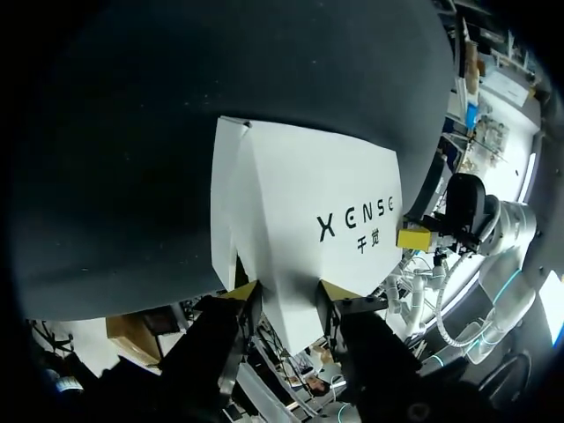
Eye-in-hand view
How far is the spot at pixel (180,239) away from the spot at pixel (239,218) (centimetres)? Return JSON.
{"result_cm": 7.0}

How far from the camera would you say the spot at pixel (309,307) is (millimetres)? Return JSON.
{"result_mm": 113}

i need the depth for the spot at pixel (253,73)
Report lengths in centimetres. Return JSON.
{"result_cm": 9.9}

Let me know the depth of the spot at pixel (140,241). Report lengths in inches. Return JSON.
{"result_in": 4.4}

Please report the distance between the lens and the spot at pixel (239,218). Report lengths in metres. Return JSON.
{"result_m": 0.107}

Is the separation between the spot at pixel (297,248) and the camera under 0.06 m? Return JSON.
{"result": false}

